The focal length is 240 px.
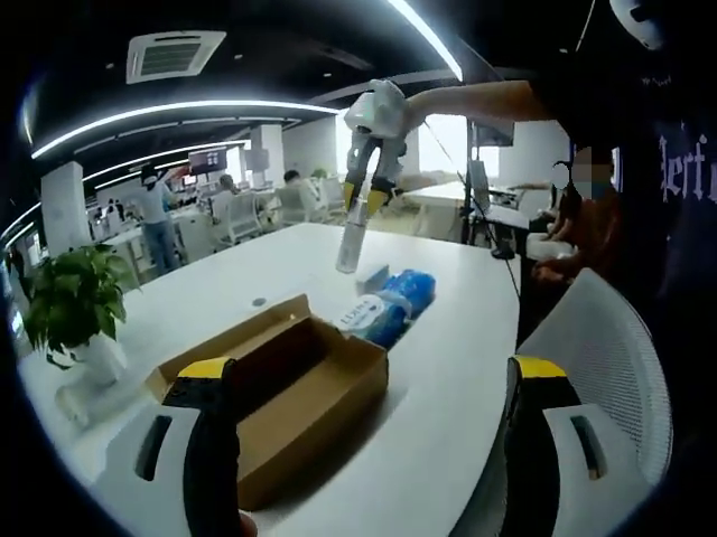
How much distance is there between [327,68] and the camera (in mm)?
3598

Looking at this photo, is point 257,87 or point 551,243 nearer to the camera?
point 551,243

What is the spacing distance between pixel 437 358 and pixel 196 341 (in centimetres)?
51.7

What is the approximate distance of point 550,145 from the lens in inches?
127.70

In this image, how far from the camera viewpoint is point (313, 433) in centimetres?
19.6

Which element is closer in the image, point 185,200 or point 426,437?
point 426,437

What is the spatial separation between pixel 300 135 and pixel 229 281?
6713 mm

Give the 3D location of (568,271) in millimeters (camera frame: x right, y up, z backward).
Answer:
(800, -48, -700)

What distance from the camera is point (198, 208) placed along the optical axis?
9.138 feet

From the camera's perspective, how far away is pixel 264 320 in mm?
467

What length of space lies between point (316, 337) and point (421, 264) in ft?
1.555

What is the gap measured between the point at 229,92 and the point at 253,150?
67.96 inches

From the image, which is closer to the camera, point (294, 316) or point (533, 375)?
point (533, 375)

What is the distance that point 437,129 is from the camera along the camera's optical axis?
4335 mm

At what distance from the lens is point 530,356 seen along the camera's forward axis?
1.051ft

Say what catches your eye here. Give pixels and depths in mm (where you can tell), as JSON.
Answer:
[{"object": "plant", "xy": [74, 307]}, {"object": "pack", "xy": [387, 307], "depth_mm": 443}, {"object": "box", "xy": [280, 386], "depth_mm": 332}]

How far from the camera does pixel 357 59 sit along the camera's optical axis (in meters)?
3.289

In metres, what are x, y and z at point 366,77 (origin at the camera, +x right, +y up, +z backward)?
(-0.040, 3.895, -3.997)
